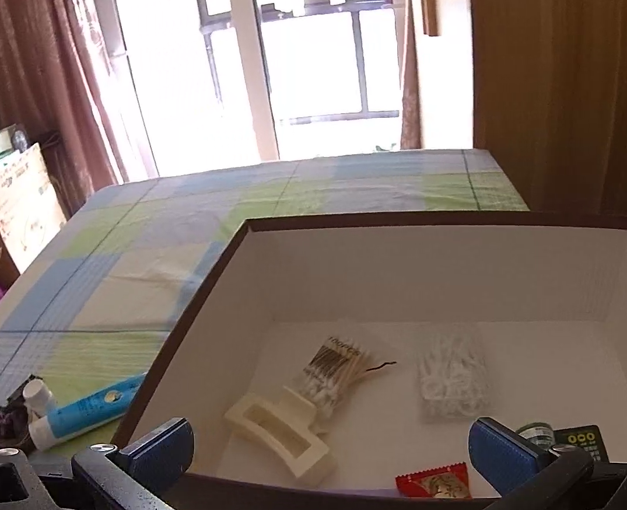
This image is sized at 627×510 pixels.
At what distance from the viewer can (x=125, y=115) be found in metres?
1.74

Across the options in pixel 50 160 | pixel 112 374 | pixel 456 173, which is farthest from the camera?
pixel 50 160

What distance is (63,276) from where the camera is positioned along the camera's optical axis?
1.905ft

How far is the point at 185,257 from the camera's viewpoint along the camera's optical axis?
1.864 ft

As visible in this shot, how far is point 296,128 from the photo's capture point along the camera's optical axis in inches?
78.51

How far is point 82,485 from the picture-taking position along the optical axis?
0.224 ft

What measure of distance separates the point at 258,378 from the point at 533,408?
23.1 centimetres

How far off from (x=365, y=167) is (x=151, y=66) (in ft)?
5.03

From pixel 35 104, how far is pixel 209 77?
2.650 feet

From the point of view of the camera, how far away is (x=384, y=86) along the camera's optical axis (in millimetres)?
1884

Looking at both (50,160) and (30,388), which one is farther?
(50,160)

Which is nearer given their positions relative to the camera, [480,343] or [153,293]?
[480,343]

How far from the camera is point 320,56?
1825mm

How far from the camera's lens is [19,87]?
153.0 centimetres

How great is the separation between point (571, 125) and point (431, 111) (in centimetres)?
55.5

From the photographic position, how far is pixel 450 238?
0.34m

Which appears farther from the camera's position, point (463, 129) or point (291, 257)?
point (463, 129)

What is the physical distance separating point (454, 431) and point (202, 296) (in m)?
0.20

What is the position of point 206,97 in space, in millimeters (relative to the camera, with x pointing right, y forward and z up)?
(-485, 1873, 732)

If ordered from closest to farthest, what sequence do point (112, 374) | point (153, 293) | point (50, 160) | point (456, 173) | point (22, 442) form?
point (22, 442)
point (112, 374)
point (153, 293)
point (456, 173)
point (50, 160)

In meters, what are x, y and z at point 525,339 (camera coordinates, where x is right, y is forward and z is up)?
(0.186, 0.346, -0.070)

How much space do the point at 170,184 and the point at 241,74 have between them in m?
1.18

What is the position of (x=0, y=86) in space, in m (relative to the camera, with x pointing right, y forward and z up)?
(-1.424, 1.516, 0.839)
